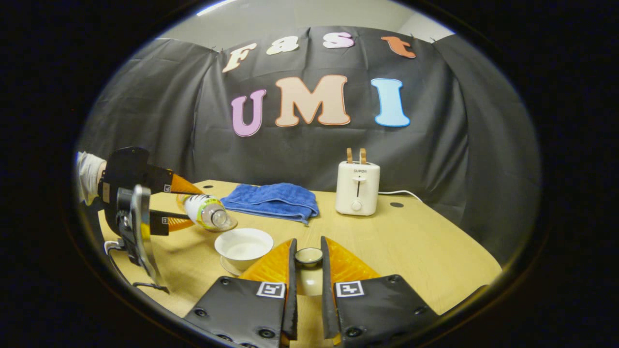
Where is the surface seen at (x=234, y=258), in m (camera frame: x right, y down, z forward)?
(-0.102, 0.123, 0.163)

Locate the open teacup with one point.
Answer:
(244, 247)

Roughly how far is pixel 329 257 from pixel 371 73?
35.29 inches

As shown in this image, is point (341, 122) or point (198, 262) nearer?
point (198, 262)

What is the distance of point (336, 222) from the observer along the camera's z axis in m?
0.400

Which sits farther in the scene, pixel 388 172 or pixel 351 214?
pixel 388 172

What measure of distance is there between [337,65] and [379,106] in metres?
0.360

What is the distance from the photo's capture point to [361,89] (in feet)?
2.044

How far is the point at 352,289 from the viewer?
59 millimetres

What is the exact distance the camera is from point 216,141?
35.44 inches

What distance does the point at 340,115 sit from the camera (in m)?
0.682

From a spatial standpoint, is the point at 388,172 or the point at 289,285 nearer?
the point at 289,285

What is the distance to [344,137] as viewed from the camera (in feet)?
2.296

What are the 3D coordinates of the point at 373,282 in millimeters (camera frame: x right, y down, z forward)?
(35, 66, 62)

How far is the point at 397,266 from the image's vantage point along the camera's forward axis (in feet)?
0.638

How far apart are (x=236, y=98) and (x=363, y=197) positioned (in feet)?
3.291

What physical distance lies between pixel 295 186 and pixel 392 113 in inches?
22.83

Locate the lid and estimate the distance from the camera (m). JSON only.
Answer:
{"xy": [309, 256], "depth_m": 0.112}

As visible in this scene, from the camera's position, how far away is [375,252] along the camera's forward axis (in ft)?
0.818
